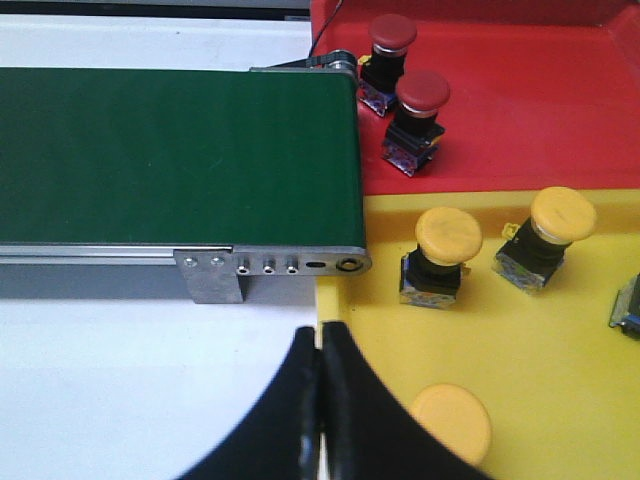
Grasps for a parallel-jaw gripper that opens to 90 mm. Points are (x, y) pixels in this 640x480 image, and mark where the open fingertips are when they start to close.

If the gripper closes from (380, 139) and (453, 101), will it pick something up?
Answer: Yes

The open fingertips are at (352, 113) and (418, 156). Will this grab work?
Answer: No

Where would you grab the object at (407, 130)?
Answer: [[377, 110], [456, 127]]

